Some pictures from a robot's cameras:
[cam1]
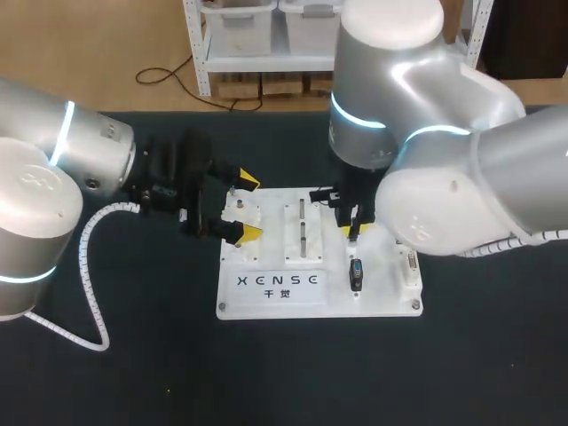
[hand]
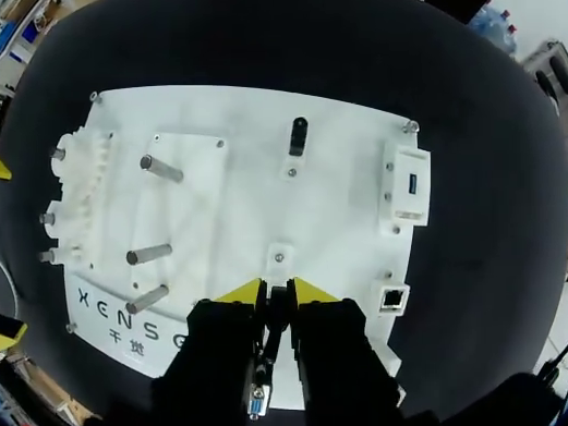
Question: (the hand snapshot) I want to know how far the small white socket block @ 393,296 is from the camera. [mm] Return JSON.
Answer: {"estimate_mm": 127}

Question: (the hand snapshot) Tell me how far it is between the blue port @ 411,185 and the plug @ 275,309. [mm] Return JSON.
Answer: {"estimate_mm": 101}

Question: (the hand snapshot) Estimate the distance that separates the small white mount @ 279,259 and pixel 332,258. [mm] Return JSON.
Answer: {"estimate_mm": 33}

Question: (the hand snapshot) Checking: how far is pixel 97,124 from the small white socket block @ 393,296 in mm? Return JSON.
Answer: {"estimate_mm": 268}

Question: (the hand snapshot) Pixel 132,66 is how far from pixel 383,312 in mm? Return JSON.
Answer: {"estimate_mm": 291}

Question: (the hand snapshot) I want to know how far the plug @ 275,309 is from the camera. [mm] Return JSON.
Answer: {"estimate_mm": 96}

